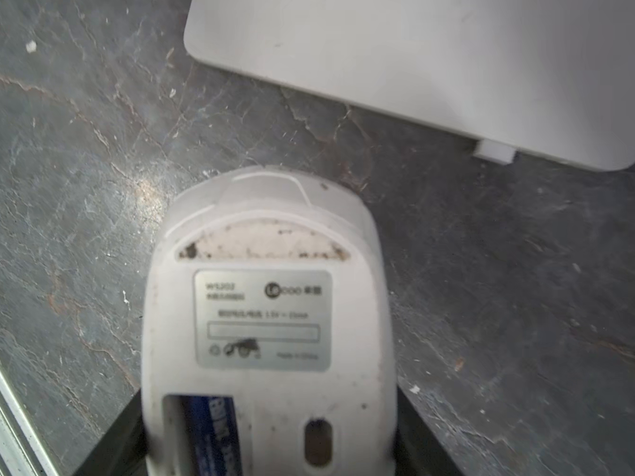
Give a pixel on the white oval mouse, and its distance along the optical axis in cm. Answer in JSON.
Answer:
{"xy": [268, 292], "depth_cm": 6.8}

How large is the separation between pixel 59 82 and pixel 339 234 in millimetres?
220

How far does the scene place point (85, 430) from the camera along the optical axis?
0.642 ft

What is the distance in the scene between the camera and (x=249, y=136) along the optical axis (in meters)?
0.172

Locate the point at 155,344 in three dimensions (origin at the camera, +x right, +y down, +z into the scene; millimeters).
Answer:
(-37, 22, 66)

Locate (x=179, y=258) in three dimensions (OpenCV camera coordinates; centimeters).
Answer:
(-3.0, 0.4, 6.5)

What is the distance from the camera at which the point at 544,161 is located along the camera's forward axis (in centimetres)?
17.0

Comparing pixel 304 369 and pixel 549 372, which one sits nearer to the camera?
pixel 304 369

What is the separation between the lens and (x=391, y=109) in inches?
6.38

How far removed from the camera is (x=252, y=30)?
15.8cm

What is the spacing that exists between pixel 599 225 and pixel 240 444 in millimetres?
182

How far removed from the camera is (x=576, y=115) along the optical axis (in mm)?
160

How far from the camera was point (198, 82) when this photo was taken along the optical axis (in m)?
0.170

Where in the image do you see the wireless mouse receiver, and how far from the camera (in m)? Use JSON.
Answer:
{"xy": [494, 151], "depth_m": 0.162}

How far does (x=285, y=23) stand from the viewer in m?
0.157

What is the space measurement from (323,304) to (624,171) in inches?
6.76

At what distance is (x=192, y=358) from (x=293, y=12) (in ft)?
0.520

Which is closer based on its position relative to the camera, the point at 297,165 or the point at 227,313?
the point at 227,313

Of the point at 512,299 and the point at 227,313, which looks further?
the point at 512,299
